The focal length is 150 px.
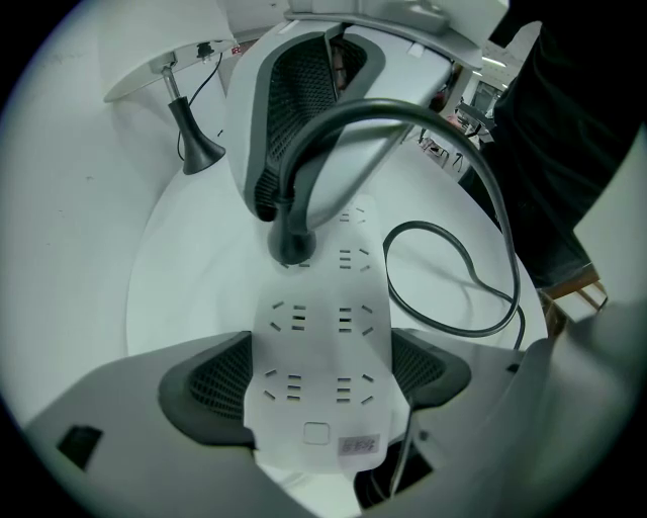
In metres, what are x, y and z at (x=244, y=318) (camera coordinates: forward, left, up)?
(0.116, 0.068, -0.050)

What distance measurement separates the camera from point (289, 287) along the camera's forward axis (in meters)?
0.102

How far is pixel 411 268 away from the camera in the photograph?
5.68 inches

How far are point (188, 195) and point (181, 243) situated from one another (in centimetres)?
10.0

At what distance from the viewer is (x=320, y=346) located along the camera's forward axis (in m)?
0.085

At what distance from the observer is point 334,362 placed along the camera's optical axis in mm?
81

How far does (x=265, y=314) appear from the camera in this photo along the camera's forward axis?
0.086 metres

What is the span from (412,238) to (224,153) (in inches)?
14.28

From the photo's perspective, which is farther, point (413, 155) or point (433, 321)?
point (413, 155)

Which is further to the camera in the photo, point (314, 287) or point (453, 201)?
point (453, 201)

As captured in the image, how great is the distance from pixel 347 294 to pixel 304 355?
0.154ft

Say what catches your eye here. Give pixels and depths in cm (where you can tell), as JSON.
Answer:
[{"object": "limp cord", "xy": [475, 275]}, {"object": "rigid plug", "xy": [291, 244], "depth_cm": 9.4}, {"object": "light power strip", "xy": [318, 339], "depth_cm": 8.7}]

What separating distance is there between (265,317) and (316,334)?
33 millimetres

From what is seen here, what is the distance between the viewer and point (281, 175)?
6.1 cm

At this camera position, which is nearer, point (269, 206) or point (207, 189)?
point (269, 206)

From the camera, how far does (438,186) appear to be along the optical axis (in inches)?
8.29

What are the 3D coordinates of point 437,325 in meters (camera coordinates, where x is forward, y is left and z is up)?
(0.114, -0.103, -0.060)

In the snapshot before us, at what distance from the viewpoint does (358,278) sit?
0.106 meters
